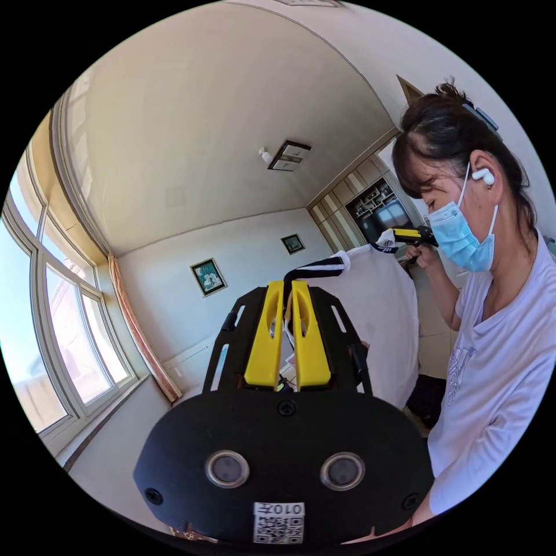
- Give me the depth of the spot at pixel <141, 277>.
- About 235.1 cm.
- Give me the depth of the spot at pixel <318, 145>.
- About 232.8 cm.
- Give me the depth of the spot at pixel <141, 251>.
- About 242.7 cm.
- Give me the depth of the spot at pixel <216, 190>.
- About 240.8 cm.
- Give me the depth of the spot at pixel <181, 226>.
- About 273.8 cm.
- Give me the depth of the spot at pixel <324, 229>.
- About 488.3 cm.
